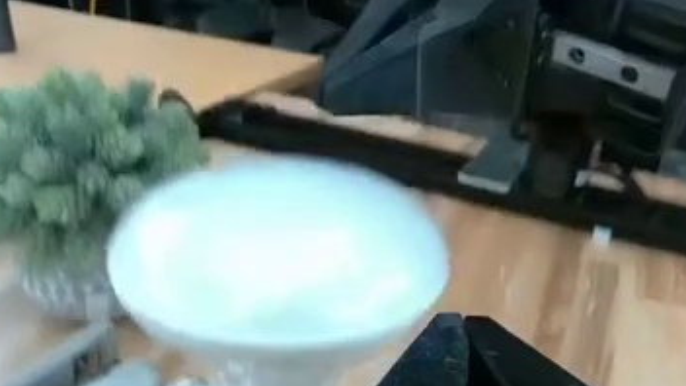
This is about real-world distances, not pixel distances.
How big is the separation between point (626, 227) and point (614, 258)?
0.124 feet

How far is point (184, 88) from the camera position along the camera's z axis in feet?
2.81

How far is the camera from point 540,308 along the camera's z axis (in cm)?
43.4

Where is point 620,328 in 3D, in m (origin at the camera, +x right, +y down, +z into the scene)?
(0.191, 0.093, 0.416)

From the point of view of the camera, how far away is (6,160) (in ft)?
1.11

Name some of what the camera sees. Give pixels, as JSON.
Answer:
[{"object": "bulb", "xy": [279, 266]}]

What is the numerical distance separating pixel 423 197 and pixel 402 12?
0.37 metres

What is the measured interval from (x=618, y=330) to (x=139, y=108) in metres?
0.34

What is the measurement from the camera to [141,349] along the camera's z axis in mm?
375

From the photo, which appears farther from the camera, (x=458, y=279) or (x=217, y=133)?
(x=217, y=133)

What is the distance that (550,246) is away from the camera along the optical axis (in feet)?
1.69

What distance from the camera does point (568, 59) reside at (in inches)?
8.92

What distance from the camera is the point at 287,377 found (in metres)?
0.14

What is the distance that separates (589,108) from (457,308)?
0.23 meters

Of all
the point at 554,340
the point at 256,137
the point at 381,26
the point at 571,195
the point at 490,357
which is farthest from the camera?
the point at 256,137

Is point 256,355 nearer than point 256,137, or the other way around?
point 256,355

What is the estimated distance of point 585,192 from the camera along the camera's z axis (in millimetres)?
571

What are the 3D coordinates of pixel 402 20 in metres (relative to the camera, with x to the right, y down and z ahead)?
(0.022, -0.061, 0.227)
